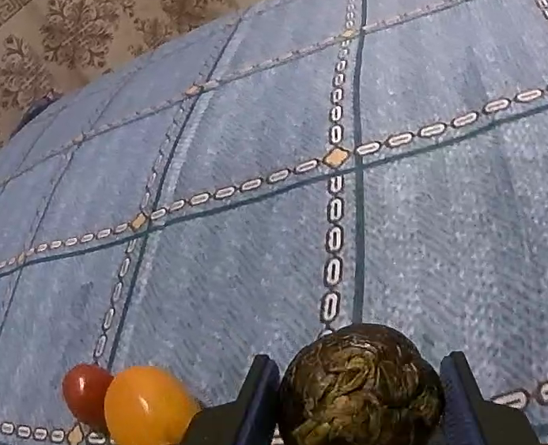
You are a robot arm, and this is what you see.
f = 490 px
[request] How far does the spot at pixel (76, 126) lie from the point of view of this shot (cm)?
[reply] About 45.2 cm.
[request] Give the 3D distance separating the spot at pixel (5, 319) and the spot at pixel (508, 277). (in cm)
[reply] ~31.0 cm
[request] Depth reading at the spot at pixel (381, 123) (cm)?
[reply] The camera is 23.2 cm from the spot at pixel (381, 123).
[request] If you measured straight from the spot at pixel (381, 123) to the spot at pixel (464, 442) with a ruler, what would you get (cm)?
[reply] Straight line: 17.4 cm.
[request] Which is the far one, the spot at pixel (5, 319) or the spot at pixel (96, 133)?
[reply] The farther one is the spot at pixel (96, 133).
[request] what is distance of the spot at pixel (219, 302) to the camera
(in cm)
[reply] 21.2 cm, roughly.
